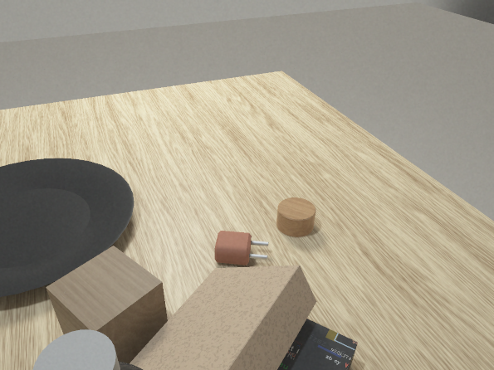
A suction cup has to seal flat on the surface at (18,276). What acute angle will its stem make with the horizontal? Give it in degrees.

75 degrees

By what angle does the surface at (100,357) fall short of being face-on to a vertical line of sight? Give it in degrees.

0 degrees

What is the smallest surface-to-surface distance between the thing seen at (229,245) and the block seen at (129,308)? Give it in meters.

0.08 m

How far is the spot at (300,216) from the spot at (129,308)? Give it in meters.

0.21 m

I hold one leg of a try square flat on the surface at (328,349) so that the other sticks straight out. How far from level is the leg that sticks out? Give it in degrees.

90 degrees

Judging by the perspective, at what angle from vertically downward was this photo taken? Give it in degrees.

56 degrees

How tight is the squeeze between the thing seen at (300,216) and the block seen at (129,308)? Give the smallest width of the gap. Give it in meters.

0.16 m

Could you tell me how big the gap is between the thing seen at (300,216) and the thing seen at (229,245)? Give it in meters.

0.03 m

